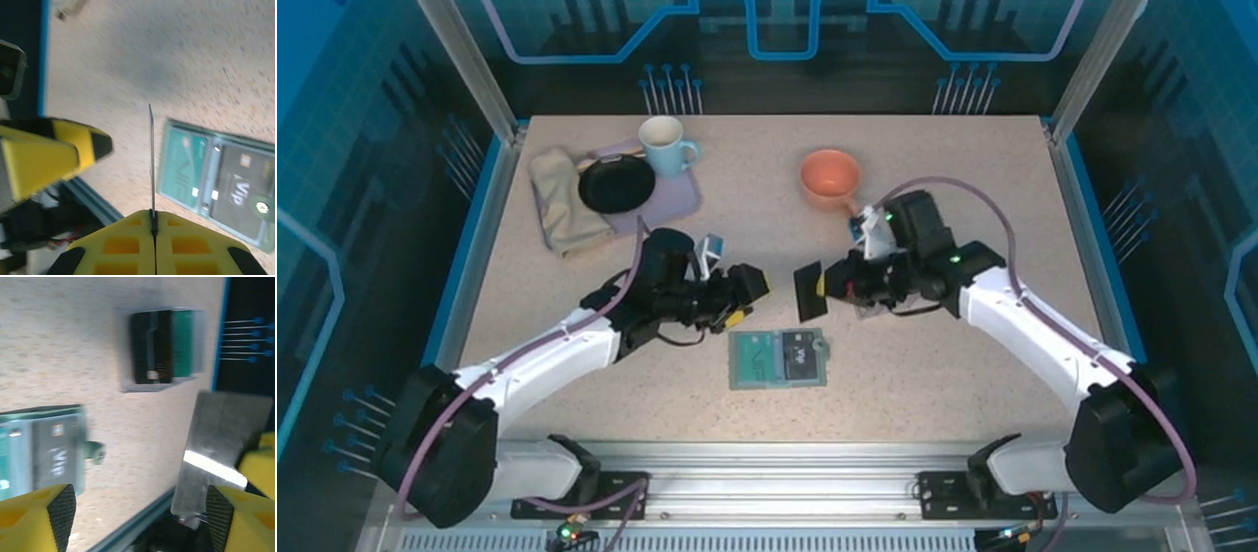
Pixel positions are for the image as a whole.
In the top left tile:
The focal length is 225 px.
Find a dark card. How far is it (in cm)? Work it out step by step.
Pixel: (243, 172)
Edges: (234, 229), (251, 149)
Span in the image = √((251 - 234)² + (229 - 149)²) = 82 px
Actual span ≈ 8.6 cm
Distance from the camera = focal length × actual span / span in the image = 225 × 8.6 / 82 = 23.6 cm
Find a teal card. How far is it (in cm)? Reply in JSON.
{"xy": [183, 163], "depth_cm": 27.4}
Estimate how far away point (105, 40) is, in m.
0.40
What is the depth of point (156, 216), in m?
0.08
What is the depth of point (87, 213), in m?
0.47
